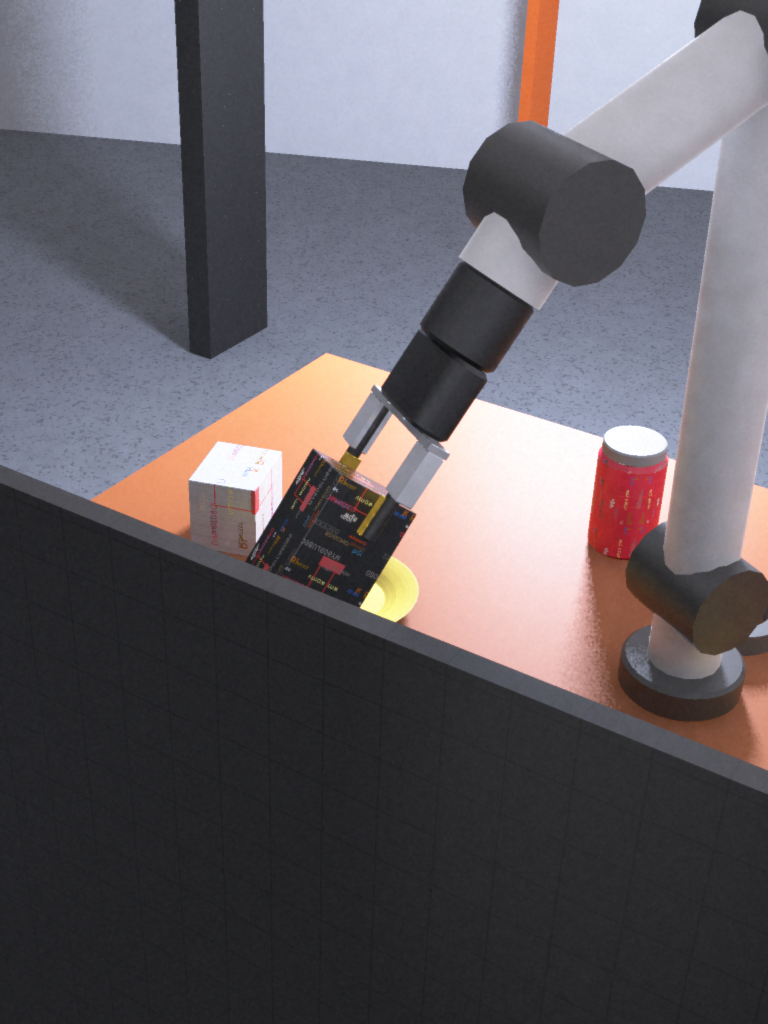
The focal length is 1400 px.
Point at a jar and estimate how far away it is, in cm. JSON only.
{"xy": [627, 489], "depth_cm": 153.0}
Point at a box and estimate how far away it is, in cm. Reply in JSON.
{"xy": [234, 496], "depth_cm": 152.8}
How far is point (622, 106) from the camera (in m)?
1.009
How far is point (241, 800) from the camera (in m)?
1.098
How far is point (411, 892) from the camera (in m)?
1.035
